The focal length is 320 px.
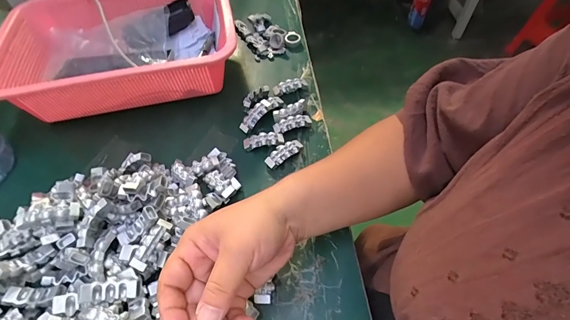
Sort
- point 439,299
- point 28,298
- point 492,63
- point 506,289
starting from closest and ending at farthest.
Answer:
point 506,289 < point 439,299 < point 28,298 < point 492,63

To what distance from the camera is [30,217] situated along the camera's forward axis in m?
0.287

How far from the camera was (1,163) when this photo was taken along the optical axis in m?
0.388

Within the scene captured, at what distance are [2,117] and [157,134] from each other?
0.224 m

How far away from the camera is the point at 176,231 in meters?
0.316

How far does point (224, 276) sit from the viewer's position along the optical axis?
8.56 inches

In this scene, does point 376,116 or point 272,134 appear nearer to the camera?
point 272,134

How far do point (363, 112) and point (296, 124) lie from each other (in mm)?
1101

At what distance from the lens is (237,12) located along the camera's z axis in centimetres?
65.5

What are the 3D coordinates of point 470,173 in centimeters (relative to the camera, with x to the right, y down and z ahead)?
(13.2, 1.0, 22.9)

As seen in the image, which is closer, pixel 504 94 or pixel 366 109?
pixel 504 94

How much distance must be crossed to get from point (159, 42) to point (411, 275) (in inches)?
16.65

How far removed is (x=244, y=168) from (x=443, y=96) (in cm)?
22.0

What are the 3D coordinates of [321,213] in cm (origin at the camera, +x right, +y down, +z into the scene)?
(3.2, 4.7, 28.2)

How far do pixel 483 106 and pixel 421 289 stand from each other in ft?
0.485

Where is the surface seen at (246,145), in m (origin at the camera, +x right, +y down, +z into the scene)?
(-0.047, -0.017, 0.389)

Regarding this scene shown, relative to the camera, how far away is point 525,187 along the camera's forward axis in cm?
17.8

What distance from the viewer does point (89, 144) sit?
416mm

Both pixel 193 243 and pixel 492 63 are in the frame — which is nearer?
pixel 193 243

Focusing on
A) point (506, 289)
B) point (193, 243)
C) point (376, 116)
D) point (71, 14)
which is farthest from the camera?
point (376, 116)

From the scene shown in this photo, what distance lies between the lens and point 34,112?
399 mm

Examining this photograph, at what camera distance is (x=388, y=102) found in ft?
5.013

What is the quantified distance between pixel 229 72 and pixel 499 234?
1.336ft
